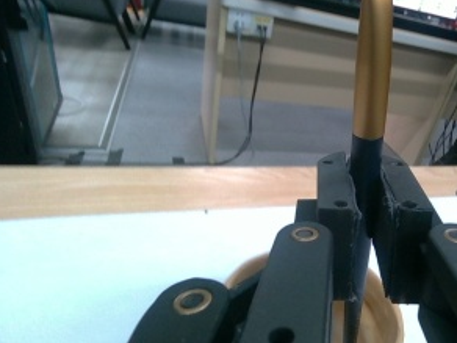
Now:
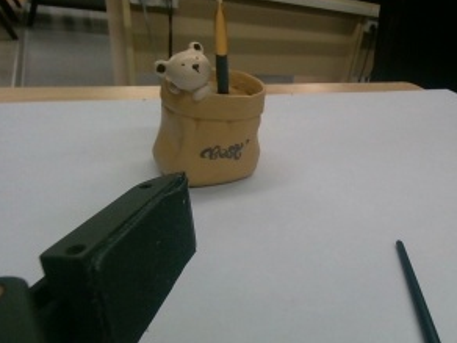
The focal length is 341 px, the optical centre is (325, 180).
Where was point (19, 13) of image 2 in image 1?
[137, 26]
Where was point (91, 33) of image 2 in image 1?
[191, 48]
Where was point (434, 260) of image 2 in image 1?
out of view
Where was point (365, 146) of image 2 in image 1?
out of view
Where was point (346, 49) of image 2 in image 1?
[438, 89]
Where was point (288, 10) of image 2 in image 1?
hidden
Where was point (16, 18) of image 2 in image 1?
[133, 30]
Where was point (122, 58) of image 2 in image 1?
[211, 81]
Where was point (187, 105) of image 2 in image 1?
out of view
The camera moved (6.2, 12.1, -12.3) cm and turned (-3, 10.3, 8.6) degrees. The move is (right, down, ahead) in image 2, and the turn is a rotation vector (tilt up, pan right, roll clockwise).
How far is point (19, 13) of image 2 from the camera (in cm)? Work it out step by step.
Same point in image 1: (137, 26)
Lens distortion: small
Corrected for the turn = (137, 26) rotated by (3, -10.3, -8.6) degrees = (13, 21)
Disparity in y = 21 - 13 = 8 px, too small to triangulate
Estimated depth ≈ 290.4 cm
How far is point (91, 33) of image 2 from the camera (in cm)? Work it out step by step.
Same point in image 1: (191, 48)
Lens distortion: small
Corrected for the turn = (191, 48) rotated by (3, -10.3, -8.6) degrees = (87, 42)
Disparity in y = 42 - 33 = 9 px, too small to triangulate
Estimated depth ≈ 290.5 cm
